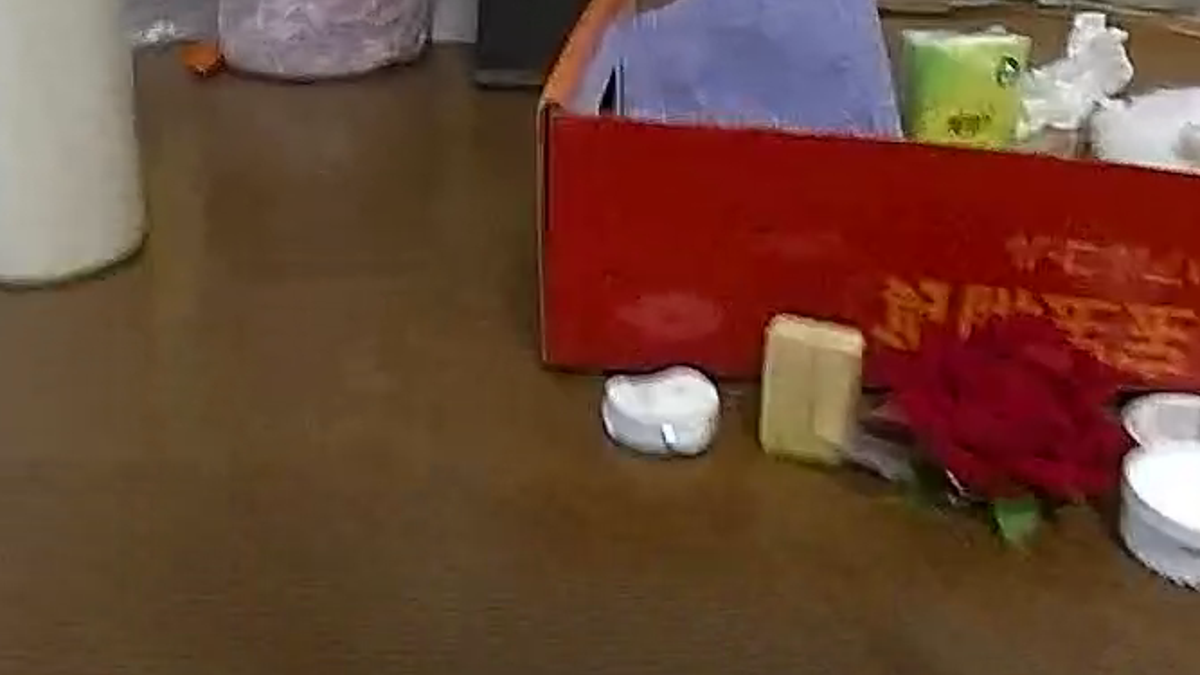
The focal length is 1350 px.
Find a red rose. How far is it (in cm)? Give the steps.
Location: (1011, 409)
Endpoints: (905, 429), (1113, 396)
Span in pixels = √((1113 - 905)² + (429 - 396)²) = 211 px
Real span ≈ 5.0 cm
Distance = focal length × real span / span in pixels = 1350 × 5.0 / 211 = 32.0 cm
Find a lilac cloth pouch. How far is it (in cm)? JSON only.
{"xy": [770, 51], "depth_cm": 43.5}
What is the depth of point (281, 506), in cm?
29.0
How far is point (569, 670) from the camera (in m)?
0.25
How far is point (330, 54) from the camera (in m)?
0.59
